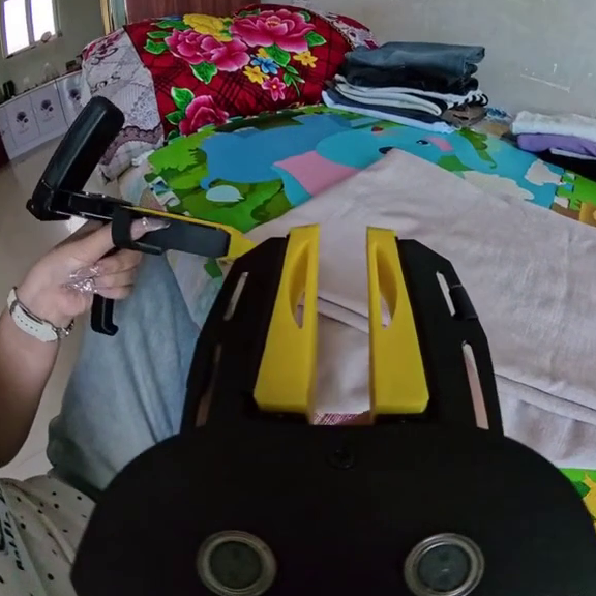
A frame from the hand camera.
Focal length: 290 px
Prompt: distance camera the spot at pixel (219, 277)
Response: 12.4 inches.

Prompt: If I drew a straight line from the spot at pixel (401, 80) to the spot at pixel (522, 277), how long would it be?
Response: 24.5 inches.

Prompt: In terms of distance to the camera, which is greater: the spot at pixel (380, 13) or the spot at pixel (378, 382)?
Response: The spot at pixel (380, 13).

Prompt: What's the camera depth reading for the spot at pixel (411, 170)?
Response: 14.6 inches.

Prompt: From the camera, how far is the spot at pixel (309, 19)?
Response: 28.3 inches.

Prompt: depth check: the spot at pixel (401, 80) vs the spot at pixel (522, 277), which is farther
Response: The spot at pixel (401, 80).

